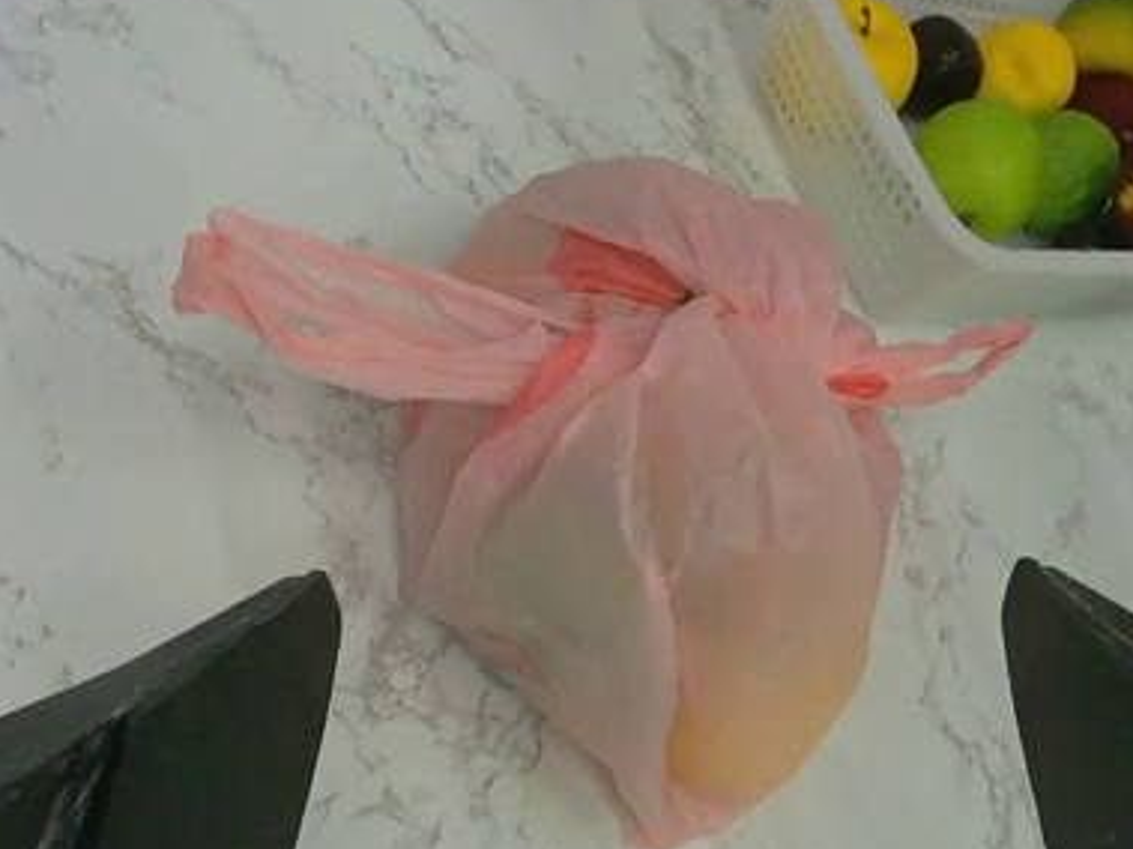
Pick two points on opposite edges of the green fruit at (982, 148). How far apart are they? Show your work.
Real span ≈ 7.8 cm
Endpoints: (960, 105), (1022, 228)
Span in pixels = √((1022 - 960)² + (228 - 105)²) = 138 px
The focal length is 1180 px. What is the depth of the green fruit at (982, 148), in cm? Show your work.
Depth = focal length × real span / span in pixels = 1180 × 7.8 / 138 = 66.7 cm
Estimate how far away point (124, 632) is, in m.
0.400
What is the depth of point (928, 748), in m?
0.523
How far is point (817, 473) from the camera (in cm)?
40.0
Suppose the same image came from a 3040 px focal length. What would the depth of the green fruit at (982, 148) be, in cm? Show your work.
Depth = focal length × real span / span in pixels = 3040 × 7.8 / 138 = 171.8 cm
